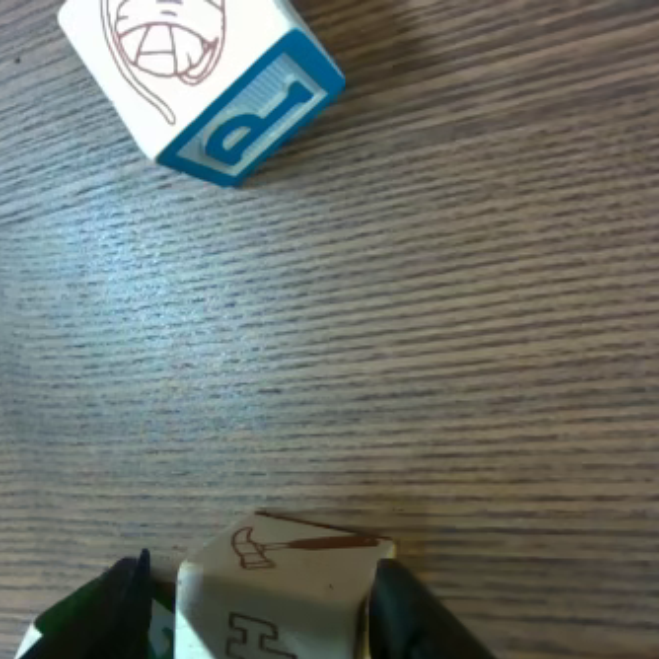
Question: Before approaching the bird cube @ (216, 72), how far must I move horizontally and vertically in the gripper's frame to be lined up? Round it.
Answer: left by 1 cm, then up by 7 cm

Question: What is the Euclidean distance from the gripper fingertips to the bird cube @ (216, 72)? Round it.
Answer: 8 cm

